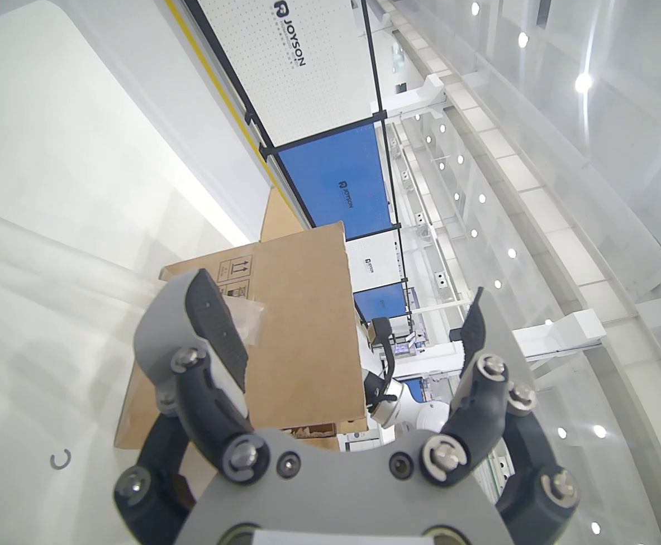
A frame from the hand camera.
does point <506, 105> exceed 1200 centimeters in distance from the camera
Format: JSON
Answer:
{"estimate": false}
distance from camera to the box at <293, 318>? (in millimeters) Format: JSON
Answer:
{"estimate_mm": 294}
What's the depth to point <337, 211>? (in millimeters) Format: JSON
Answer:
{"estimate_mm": 3102}
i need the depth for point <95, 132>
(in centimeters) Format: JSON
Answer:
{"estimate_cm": 34.3}
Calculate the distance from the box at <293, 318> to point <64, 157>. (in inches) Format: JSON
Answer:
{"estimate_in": 12.6}
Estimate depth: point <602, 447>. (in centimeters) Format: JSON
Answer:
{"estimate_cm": 376.4}
